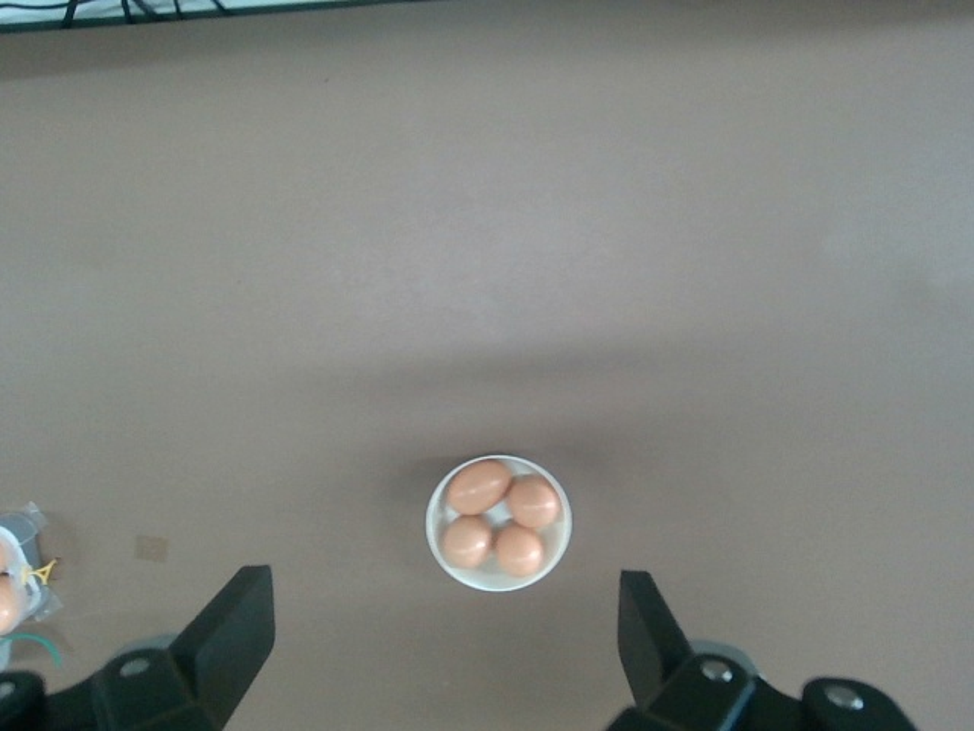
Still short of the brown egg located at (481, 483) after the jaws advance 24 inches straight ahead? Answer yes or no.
No.
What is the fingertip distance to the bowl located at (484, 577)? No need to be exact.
14 inches.
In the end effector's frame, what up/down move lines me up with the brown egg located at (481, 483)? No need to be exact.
3 inches down.
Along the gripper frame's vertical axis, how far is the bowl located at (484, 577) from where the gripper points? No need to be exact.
6 inches down.
